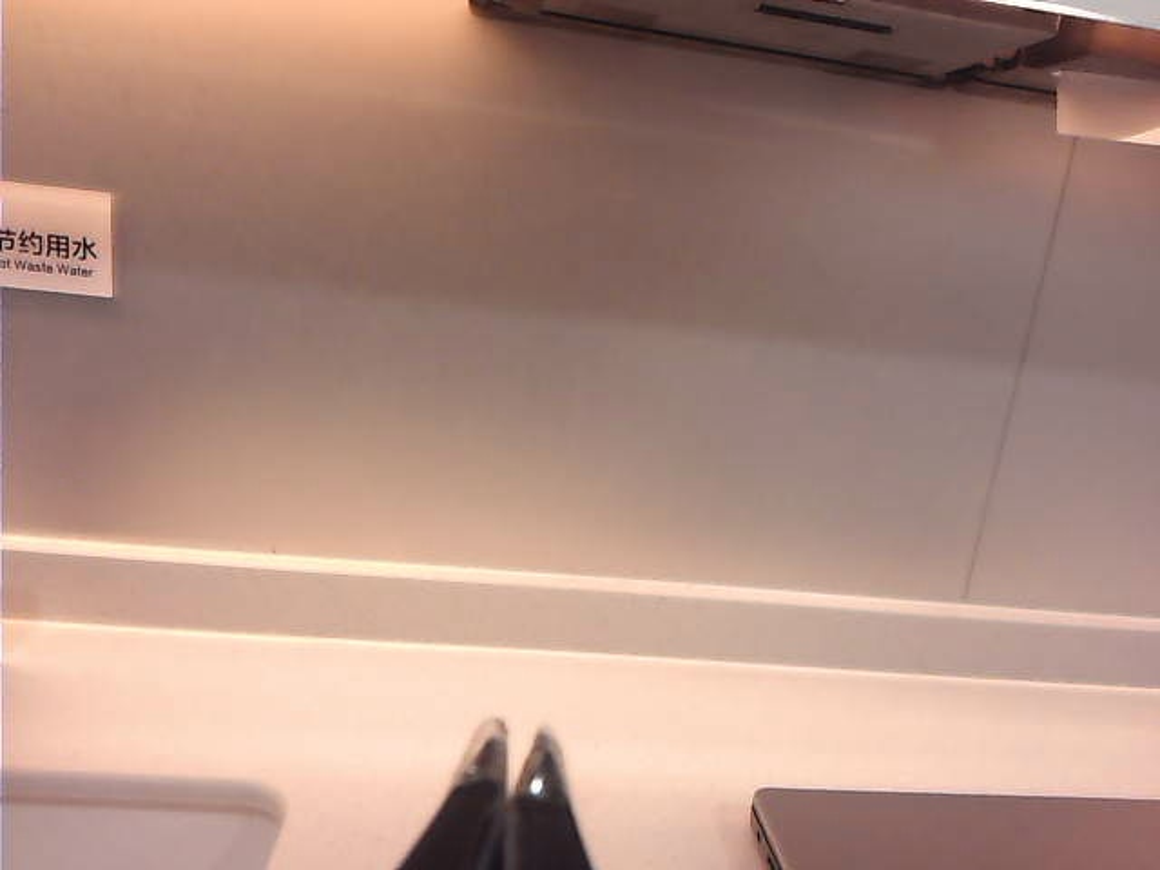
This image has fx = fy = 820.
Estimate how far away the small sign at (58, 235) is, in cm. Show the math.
True size ~ 6.1 cm
Endpoints: (58, 187), (58, 292)
Size in pixels = 292 - 187 = 105 px
Distance from the camera = focal length * true size / size in pixels = 820 * 6.1 / 105 = 47.6 cm
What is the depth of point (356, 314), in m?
0.52
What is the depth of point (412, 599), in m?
0.55
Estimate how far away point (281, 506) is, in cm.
54.1
